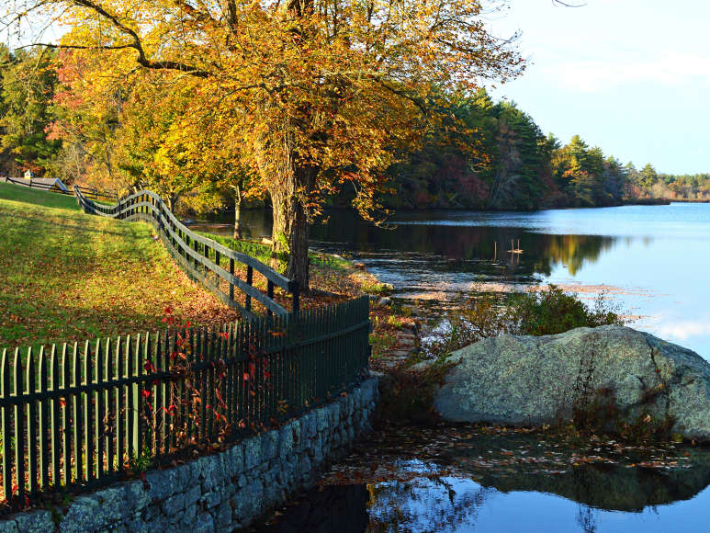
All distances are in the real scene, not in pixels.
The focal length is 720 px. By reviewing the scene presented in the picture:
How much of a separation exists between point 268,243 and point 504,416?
2930cm

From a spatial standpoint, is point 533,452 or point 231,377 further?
point 533,452

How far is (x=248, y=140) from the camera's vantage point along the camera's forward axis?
19616 mm

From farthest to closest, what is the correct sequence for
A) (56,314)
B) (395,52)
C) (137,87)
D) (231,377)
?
(137,87) > (395,52) > (56,314) > (231,377)

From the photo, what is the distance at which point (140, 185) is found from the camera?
43.5 m

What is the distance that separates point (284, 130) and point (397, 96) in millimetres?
3782

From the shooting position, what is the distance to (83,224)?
86.6 ft

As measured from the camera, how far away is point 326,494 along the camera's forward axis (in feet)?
31.8

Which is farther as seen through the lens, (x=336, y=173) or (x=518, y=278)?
(x=518, y=278)

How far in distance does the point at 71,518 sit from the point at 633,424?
371 inches

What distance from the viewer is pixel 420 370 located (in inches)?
535

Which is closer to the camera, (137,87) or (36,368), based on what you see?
(36,368)

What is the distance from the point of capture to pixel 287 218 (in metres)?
21.5

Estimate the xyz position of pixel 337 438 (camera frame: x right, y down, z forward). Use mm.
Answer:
(-267, 2632, 11070)

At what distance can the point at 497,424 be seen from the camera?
12.8m

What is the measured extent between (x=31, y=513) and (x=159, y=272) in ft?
51.4

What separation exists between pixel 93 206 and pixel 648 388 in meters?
32.6

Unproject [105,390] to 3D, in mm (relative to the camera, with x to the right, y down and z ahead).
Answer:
(-2385, 1179, 6906)

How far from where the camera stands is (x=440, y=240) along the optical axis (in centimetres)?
5724

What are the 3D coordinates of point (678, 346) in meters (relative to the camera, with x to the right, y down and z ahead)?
(6.09, 1.51, 13.66)

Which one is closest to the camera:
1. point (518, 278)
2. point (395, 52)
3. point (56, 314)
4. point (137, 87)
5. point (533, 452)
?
point (533, 452)

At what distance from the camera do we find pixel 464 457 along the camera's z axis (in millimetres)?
11209

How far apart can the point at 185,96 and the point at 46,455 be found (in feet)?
88.9
